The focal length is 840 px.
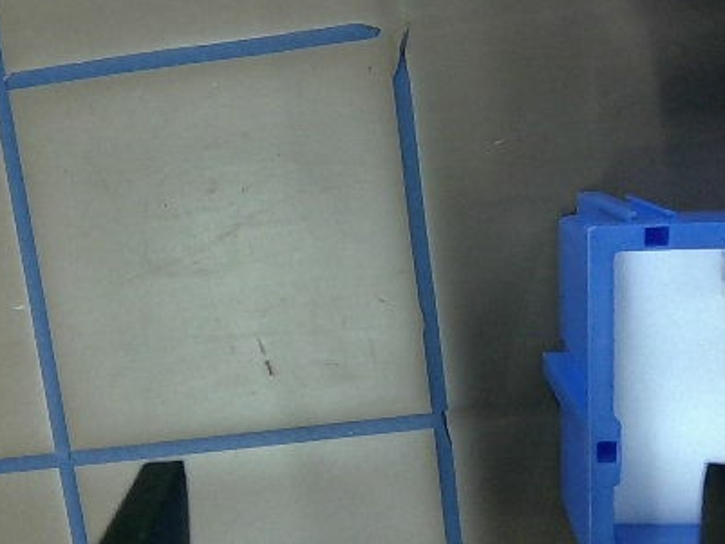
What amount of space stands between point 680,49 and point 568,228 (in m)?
0.123

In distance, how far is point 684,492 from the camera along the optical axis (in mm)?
501

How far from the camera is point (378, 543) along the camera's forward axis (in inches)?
21.41

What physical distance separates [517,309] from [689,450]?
0.127 metres

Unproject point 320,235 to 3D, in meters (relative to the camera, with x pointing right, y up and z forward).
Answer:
(-0.025, 0.022, 0.509)

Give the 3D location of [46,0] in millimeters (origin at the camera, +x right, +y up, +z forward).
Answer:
(-191, 163, 493)

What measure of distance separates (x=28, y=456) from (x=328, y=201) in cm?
25.7

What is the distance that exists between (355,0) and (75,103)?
0.182 meters

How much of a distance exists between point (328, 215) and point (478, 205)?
91mm

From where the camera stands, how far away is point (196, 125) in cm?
50.1

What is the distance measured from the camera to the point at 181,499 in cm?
14.2

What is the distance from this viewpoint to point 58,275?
1.723 feet

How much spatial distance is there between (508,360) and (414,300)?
68 mm

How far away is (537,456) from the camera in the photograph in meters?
0.526

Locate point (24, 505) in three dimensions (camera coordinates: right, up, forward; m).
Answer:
(-0.220, -0.151, 0.555)

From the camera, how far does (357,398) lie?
527 millimetres

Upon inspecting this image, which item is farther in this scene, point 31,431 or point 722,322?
point 31,431

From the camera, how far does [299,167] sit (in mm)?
502

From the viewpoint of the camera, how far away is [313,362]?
52.5cm
